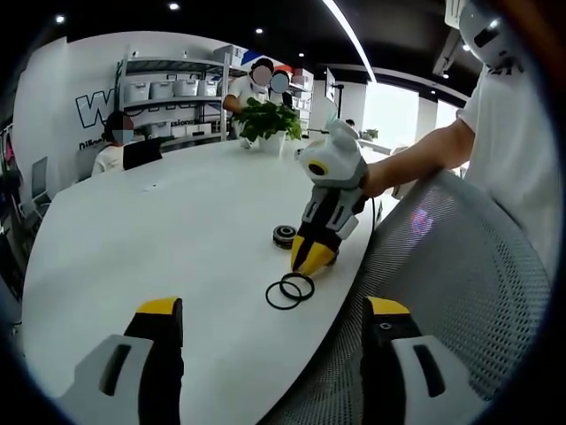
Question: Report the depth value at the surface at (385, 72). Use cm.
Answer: The depth is 327 cm.

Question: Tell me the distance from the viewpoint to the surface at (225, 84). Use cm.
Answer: The camera is 211 cm from the surface at (225, 84).

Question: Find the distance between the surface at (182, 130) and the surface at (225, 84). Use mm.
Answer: Roughly 890 mm in a straight line.

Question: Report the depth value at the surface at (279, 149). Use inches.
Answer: Somewhere near 38 in.

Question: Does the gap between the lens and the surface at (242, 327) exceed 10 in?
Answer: no

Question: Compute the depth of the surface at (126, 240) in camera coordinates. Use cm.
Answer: Looks like 27 cm.

